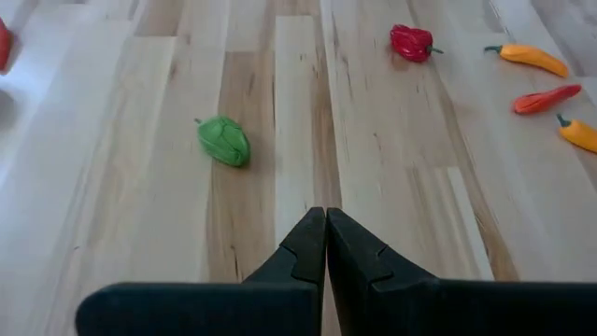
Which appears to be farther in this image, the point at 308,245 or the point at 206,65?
the point at 206,65

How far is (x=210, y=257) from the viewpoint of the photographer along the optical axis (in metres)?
0.18

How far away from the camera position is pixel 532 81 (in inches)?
10.14

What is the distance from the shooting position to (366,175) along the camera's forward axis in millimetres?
211

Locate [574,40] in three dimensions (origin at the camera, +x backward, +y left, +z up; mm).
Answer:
(-285, -262, 121)

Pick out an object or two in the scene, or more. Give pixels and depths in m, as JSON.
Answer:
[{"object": "wrinkled green pepper", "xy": [223, 141], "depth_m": 0.199}]

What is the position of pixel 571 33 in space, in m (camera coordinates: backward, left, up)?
(-0.290, -0.263, 0.130)

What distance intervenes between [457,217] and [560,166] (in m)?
0.10

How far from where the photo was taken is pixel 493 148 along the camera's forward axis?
0.735 feet

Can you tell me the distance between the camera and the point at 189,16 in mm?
284

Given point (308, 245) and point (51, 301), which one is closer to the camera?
point (308, 245)

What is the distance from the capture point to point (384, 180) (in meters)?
0.21

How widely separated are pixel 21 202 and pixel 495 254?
30.3 centimetres

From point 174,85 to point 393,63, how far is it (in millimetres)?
185

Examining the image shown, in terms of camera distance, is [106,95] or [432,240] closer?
[432,240]

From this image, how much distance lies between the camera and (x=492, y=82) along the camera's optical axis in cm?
25.5

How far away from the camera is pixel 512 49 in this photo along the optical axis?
0.860 ft

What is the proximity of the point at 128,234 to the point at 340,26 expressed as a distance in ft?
0.81
